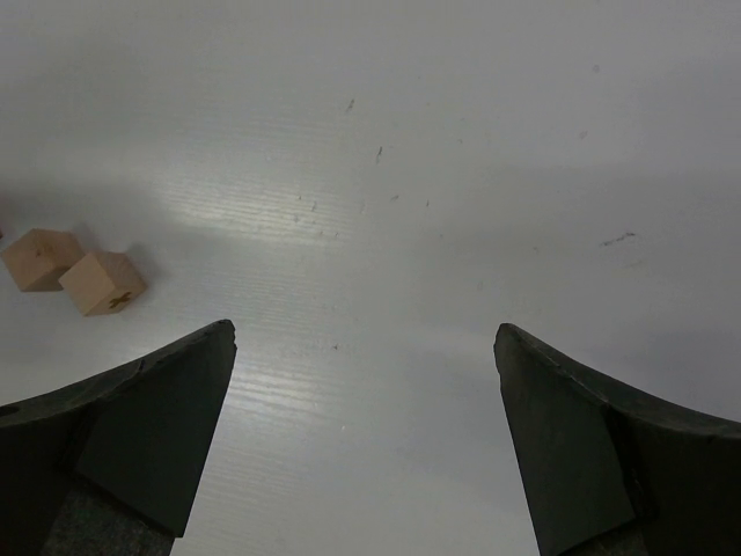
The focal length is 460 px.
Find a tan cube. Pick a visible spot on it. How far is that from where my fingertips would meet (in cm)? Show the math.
Where the fingertips would meet: at (363, 332), depth ≈ 14.9 cm
Tan cube: at (104, 283), depth ≈ 27.3 cm
Ahead = object depth - fingertip depth = 27.3 - 14.9 = 12.4 cm
Right of the fingertips ≈ -16.1 cm
Down from the fingertips ≈ -1.4 cm
Straight-line distance = √(ahead² + right² + down²) = √(12.4² + (-16.1)² + (-1.4)²) = 20.4 cm
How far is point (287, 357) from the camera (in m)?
0.29
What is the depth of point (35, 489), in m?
0.07
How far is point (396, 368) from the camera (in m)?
0.28
